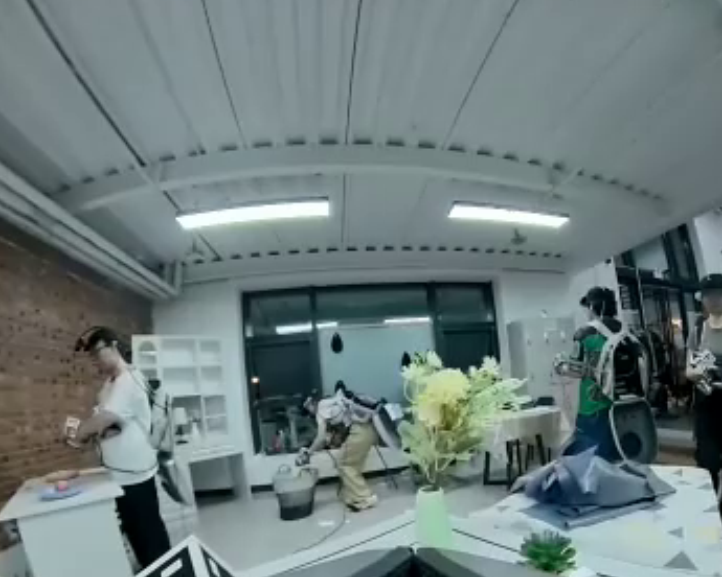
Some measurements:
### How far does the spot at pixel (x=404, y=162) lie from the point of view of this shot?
Around 243.8 centimetres.

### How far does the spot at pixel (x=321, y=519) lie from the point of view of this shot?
Around 222.4 centimetres.

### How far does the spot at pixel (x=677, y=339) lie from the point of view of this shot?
Around 384.1 centimetres.

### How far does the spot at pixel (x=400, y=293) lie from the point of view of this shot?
Around 432.1 centimetres.

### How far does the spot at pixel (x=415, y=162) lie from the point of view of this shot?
Around 244.7 centimetres.

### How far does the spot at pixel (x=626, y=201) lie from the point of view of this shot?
Around 263.2 centimetres.

